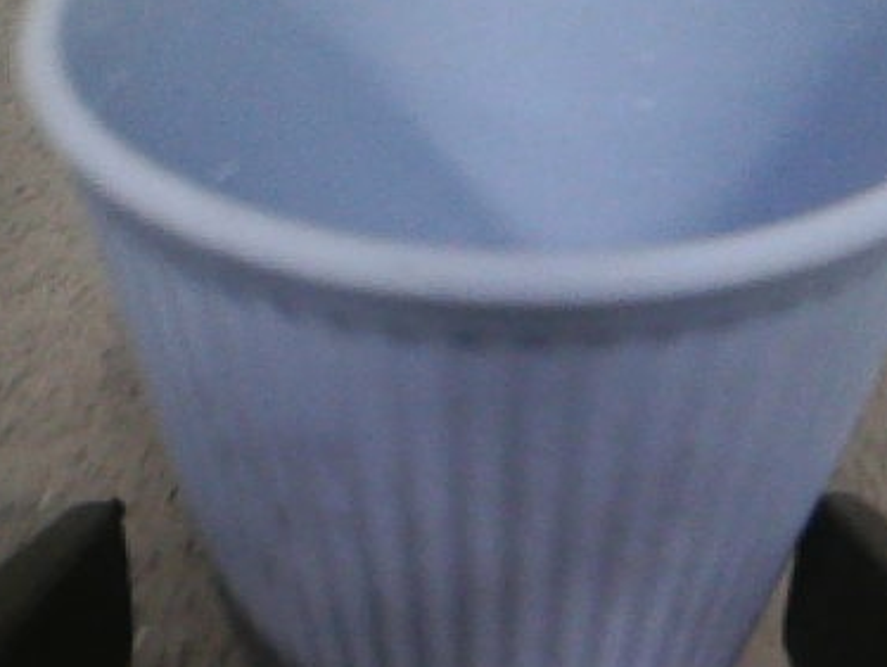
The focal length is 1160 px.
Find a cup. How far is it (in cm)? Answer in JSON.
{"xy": [522, 172], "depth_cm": 14.9}
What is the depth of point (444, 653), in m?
0.098
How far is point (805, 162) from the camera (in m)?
0.122
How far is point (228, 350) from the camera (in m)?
0.082
